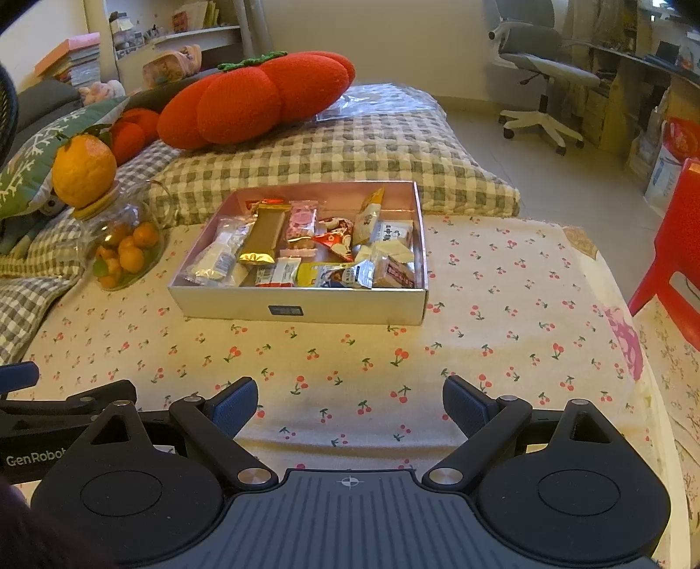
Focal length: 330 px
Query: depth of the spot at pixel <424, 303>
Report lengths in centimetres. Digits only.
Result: 26.9
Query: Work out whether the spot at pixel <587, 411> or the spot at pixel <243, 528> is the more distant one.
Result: spot at pixel <587, 411>
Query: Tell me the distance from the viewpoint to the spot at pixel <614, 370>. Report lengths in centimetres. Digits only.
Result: 23.0
